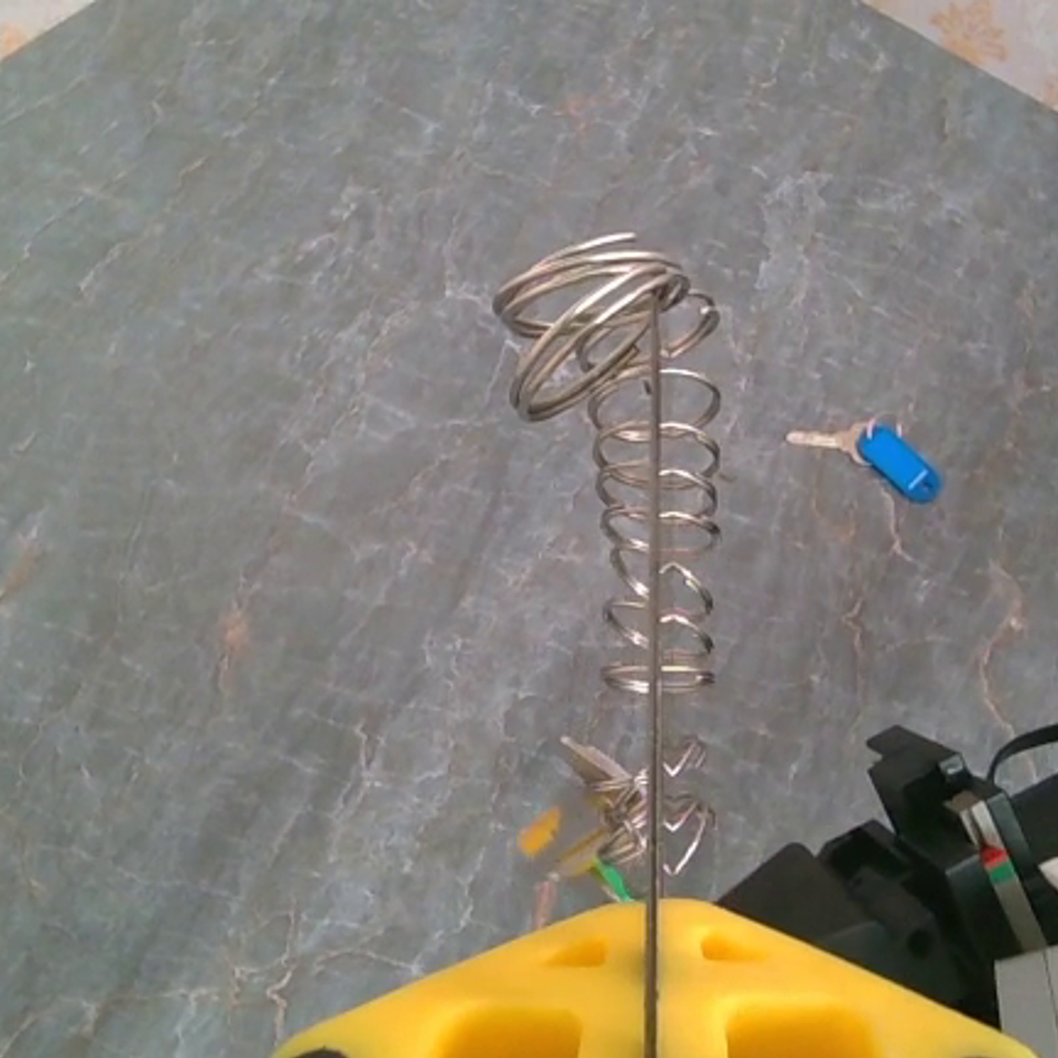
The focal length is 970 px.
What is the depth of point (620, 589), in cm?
44.9
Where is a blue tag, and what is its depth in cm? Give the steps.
Position in the image: (880, 446)
Edges: (867, 431), (935, 499)
Span in the image = √((935 − 867)² + (499 − 431)²) = 96 px
True span ≈ 4.8 cm
Distance from the camera = focal length × true span / span in the image = 970 × 4.8 / 96 = 48.5 cm
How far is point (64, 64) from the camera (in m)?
0.541
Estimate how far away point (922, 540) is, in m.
0.475
